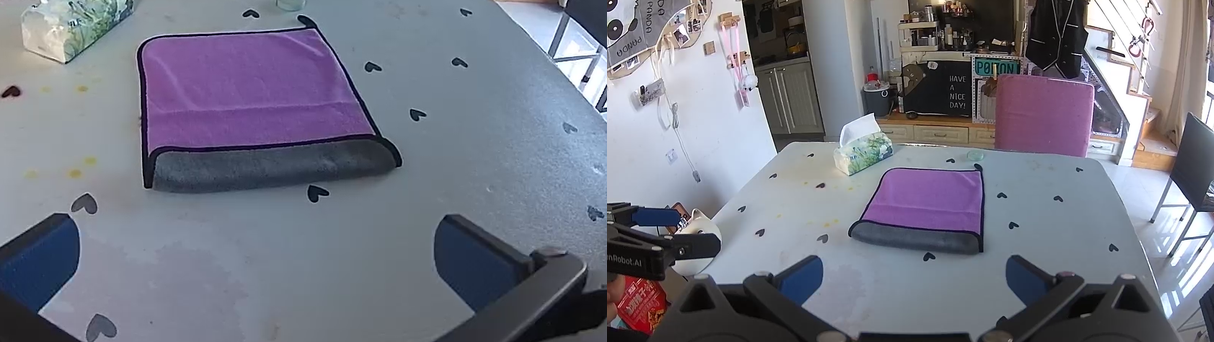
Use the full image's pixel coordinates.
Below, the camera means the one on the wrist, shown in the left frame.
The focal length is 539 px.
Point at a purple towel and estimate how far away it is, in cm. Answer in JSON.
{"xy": [251, 87], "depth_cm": 71.6}
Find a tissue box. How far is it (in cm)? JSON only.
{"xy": [78, 22], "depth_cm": 71.5}
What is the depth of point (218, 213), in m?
0.549
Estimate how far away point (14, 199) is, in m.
0.528
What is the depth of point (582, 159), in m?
0.655
